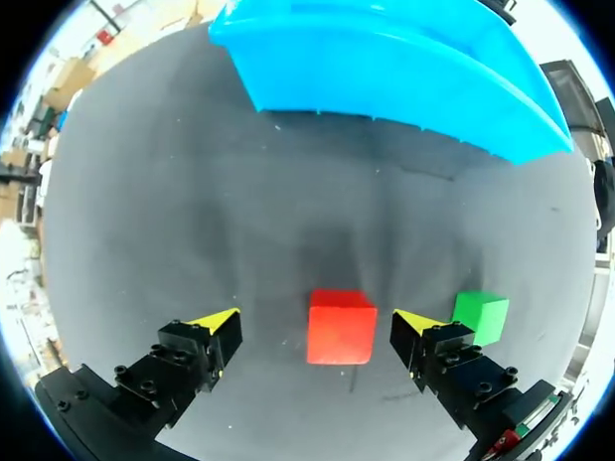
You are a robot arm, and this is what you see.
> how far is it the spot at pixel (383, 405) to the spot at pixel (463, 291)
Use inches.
4.1 in
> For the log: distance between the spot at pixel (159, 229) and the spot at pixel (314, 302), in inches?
4.2 in
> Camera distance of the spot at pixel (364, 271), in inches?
4.4 in
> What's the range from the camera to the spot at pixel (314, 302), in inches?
3.5 in
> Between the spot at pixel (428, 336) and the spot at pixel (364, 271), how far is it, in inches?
2.1 in
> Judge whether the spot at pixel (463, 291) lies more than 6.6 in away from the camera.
nope
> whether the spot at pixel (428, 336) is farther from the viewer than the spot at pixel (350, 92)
nope
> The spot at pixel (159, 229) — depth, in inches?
4.4 in
